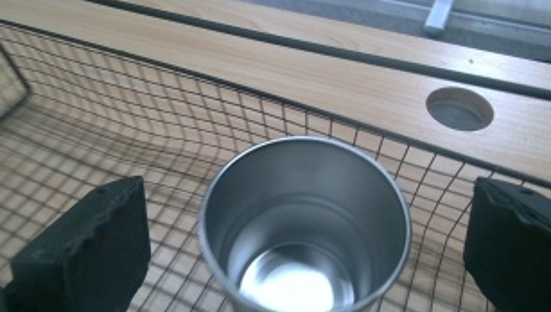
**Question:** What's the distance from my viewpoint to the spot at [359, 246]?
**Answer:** 0.191 m.

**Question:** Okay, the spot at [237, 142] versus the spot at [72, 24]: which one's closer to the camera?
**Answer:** The spot at [237, 142].

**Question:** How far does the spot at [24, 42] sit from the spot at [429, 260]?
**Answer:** 0.408 m.

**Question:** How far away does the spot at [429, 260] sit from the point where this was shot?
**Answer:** 0.221 m.

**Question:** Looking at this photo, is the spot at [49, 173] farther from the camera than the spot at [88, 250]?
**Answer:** Yes.

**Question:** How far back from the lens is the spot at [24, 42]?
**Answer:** 0.381 m.

